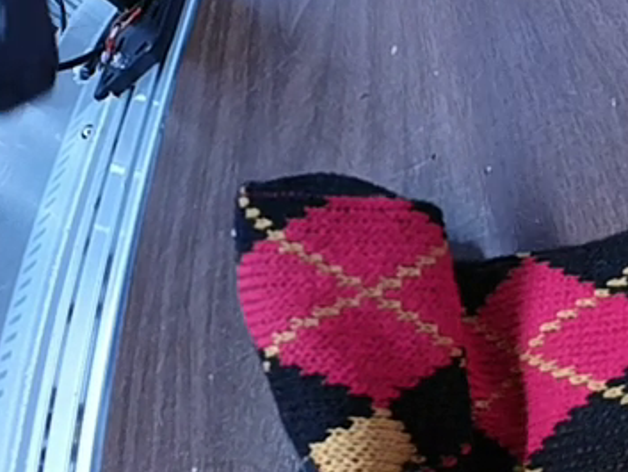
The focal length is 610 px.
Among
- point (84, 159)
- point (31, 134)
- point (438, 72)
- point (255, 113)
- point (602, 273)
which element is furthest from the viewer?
point (31, 134)

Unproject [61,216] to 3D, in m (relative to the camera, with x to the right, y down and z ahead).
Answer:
(-0.138, -0.008, 0.312)

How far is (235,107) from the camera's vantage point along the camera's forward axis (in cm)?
22.5

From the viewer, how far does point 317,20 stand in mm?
211

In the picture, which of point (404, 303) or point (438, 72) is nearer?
point (404, 303)

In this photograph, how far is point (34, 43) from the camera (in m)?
0.096

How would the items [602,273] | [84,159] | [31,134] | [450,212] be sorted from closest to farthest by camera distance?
[602,273] → [450,212] → [84,159] → [31,134]

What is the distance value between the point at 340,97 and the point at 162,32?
0.586ft

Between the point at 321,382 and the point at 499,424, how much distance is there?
0.101 ft

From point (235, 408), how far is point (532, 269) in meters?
0.088

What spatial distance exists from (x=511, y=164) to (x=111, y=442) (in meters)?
0.154

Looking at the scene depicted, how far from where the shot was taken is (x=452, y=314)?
3.66 inches

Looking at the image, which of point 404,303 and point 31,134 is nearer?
point 404,303

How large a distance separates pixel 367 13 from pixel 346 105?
39mm

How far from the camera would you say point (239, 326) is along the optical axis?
0.547 ft

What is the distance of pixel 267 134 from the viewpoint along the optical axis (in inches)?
7.90

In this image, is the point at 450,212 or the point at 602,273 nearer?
the point at 602,273

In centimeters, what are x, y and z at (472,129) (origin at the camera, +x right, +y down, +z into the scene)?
(3.7, -2.5, 13.6)

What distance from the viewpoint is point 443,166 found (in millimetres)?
138

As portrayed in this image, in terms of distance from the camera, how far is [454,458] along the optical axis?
0.285ft

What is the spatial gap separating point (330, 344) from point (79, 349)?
179mm

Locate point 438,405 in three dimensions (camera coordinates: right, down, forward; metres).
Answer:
(0.018, 0.026, 0.088)

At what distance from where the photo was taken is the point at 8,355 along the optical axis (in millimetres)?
287
